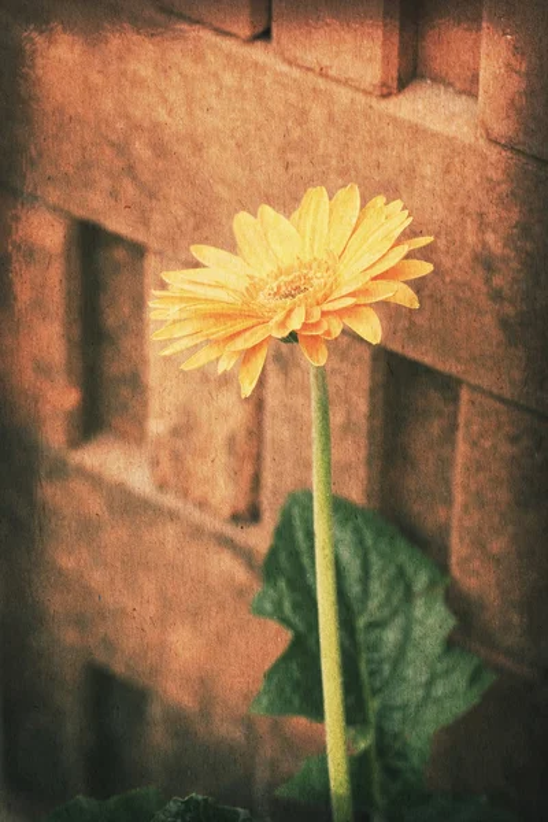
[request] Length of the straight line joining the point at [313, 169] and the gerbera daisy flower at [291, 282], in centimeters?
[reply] 9.6cm
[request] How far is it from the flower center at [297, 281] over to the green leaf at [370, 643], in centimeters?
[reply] 18.4cm
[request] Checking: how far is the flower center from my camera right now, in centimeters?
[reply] 87.7cm
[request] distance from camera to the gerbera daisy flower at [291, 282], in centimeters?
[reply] 87.8cm
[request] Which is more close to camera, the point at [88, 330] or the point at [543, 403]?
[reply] the point at [543, 403]
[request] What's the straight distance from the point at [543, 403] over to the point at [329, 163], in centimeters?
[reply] 11.4cm
